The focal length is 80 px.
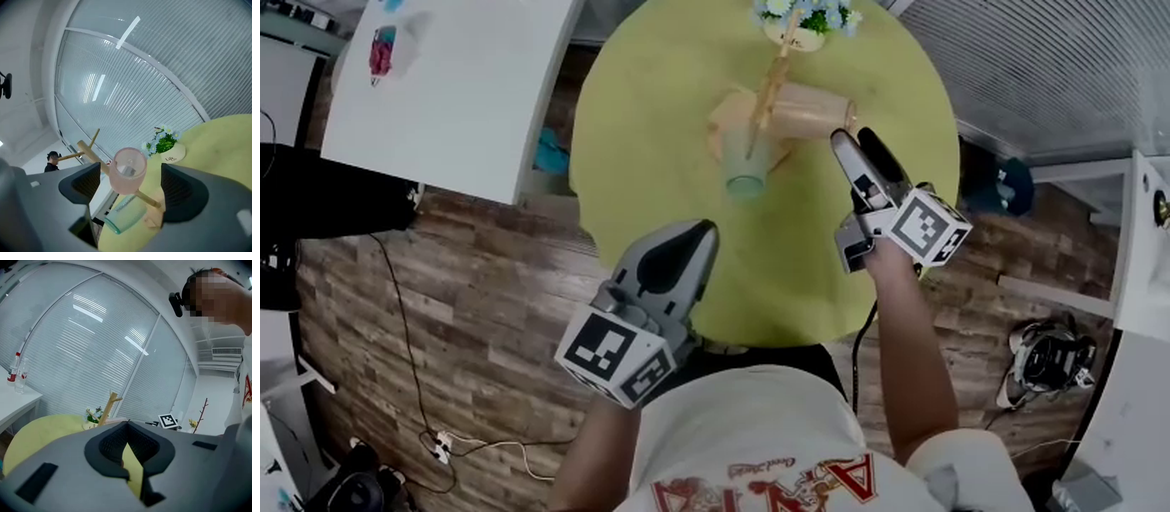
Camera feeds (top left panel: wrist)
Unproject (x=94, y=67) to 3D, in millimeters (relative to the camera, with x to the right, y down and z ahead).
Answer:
(-266, -484, 535)

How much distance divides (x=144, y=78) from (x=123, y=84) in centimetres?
14.8

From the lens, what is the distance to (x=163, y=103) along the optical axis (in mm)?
441

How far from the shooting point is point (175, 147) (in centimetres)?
28.6

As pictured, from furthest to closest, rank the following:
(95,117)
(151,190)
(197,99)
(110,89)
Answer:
(95,117) > (110,89) > (197,99) > (151,190)

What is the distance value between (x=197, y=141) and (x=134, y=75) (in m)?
0.511

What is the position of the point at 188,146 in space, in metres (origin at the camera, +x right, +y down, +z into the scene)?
(0.299, 0.096, 0.297)

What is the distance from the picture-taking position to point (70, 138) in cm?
160.9

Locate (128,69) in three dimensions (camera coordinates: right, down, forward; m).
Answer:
(0.013, -0.367, 0.439)

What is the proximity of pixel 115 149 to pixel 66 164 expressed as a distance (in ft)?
8.439

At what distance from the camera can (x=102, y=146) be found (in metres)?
1.015

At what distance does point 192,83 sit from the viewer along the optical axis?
0.296 metres

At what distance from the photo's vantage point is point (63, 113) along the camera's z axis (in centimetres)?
119.7

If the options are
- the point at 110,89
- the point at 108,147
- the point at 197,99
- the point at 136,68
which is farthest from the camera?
the point at 108,147

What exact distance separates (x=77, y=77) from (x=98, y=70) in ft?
1.048

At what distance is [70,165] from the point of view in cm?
224.8

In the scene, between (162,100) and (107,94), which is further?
(107,94)

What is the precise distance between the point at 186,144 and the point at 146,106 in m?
0.337

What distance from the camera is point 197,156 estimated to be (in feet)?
0.709

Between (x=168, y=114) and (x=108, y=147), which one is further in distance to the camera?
(x=108, y=147)

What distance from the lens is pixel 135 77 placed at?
444mm

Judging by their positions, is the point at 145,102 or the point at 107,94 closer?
the point at 145,102

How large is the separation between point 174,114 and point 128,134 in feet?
1.393
